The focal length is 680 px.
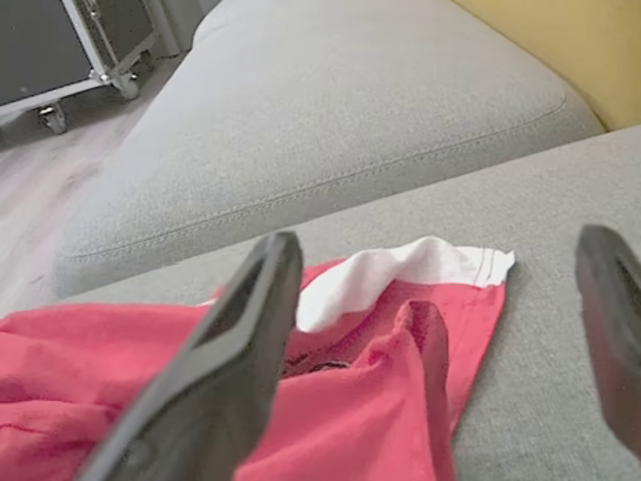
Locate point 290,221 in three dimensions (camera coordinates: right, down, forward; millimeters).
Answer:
(-26, -18, 633)

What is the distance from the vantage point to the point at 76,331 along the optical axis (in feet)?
0.907

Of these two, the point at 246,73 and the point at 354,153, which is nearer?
the point at 354,153

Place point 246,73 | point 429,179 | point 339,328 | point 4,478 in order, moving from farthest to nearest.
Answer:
1. point 246,73
2. point 429,179
3. point 339,328
4. point 4,478

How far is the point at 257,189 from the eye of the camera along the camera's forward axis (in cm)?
64.1

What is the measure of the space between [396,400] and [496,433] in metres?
0.054

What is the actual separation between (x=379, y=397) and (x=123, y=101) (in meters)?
2.817

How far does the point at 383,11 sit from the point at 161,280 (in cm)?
79.8

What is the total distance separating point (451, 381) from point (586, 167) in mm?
217

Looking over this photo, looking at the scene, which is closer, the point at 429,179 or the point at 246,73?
the point at 429,179

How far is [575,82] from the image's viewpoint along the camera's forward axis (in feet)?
2.296

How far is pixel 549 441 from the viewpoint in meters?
0.241

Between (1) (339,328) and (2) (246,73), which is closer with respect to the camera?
(1) (339,328)

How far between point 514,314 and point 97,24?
2614 millimetres

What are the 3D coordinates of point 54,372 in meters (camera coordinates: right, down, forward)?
(-0.095, 0.047, 0.267)

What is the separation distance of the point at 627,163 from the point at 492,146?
0.207 meters

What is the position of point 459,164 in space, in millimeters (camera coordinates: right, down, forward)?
(127, -69, 610)

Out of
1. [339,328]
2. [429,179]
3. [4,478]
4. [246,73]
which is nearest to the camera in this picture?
[4,478]

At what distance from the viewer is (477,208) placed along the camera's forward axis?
41.3 cm

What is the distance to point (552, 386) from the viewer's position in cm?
26.1

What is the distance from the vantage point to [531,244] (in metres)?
0.352

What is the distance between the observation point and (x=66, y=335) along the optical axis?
27.7 cm

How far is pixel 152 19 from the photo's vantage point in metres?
3.354
